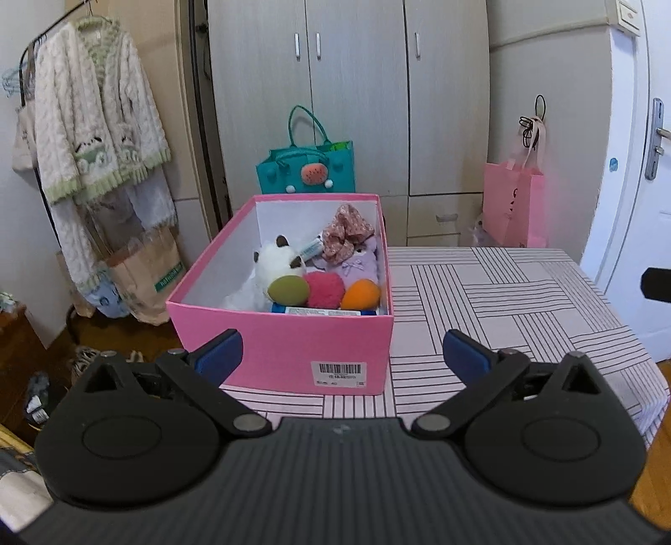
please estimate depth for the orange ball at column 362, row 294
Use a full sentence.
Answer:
From where the picture was taken, the orange ball at column 362, row 294 is about 390 millimetres away.
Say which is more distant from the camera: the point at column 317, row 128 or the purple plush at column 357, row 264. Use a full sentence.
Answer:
When the point at column 317, row 128 and the purple plush at column 357, row 264 are compared by camera distance, the farther is the point at column 317, row 128.
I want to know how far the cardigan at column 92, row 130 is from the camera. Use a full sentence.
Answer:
The cardigan at column 92, row 130 has a depth from the camera of 708 millimetres.
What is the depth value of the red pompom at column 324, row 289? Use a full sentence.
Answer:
The red pompom at column 324, row 289 has a depth from the camera of 402 millimetres.
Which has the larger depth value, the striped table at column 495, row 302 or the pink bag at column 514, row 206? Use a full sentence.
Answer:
For the striped table at column 495, row 302 versus the pink bag at column 514, row 206, the deeper object is the pink bag.
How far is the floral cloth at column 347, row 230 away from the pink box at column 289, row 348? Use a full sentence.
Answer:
The Euclidean distance from the floral cloth at column 347, row 230 to the pink box at column 289, row 348 measures 217 millimetres.
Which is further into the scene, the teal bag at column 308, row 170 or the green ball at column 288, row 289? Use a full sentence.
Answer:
Ranking the teal bag at column 308, row 170 and the green ball at column 288, row 289 by depth, the farther comes out as the teal bag.
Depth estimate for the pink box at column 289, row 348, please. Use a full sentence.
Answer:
In this image, the depth of the pink box at column 289, row 348 is roughly 264 millimetres.
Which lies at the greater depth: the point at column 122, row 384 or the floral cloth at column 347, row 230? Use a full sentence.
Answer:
Of the point at column 122, row 384 and the floral cloth at column 347, row 230, the one farther from the camera is the floral cloth at column 347, row 230.
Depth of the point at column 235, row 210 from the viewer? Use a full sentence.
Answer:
The camera depth at the point at column 235, row 210 is 1196 millimetres.
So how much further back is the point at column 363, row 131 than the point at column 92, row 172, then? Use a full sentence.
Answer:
The depth of the point at column 363, row 131 exceeds that of the point at column 92, row 172 by 340 millimetres.
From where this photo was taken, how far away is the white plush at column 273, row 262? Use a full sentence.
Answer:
The white plush at column 273, row 262 appears at a camera distance of 412 millimetres.
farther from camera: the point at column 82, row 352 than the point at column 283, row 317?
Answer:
Yes.
